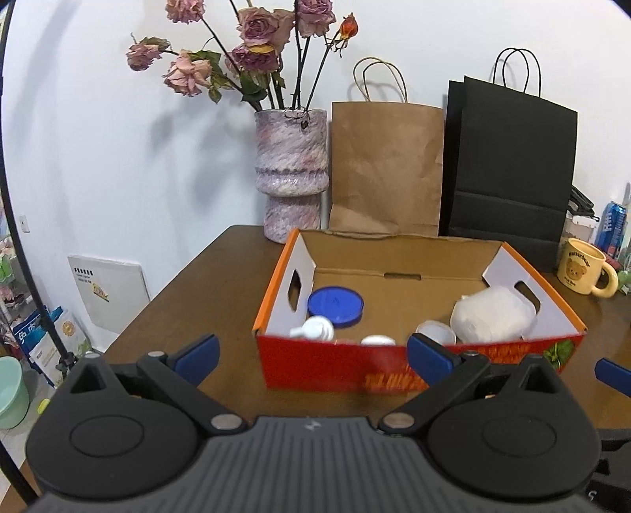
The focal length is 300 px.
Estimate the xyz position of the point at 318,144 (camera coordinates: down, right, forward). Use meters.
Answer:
(-0.197, 0.006, 0.459)

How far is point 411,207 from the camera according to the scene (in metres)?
0.494

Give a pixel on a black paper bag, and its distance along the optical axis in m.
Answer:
[509, 165], 0.398 m

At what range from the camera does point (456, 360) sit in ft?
0.310

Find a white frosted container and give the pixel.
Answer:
(492, 315)

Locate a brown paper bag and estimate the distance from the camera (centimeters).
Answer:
(384, 169), 48.6 centimeters

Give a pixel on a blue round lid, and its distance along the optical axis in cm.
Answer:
(335,305), 34.2 cm

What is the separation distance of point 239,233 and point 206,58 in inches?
13.69

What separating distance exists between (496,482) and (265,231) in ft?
1.787

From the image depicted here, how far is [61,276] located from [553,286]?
1571 mm

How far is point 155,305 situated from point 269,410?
0.230 m

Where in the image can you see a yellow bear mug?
(583, 268)

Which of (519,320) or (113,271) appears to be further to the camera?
(113,271)

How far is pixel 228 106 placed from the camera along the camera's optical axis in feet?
1.762

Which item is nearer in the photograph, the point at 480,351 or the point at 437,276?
the point at 480,351

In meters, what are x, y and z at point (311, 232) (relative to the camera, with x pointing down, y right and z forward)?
(-0.044, -0.004, 0.413)

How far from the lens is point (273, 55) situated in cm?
32.3

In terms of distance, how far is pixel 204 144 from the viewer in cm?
58.4

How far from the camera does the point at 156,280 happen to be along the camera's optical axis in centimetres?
78.6

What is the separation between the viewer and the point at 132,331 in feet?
1.011

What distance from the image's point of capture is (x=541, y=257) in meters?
0.443

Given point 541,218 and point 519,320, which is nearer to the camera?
point 519,320
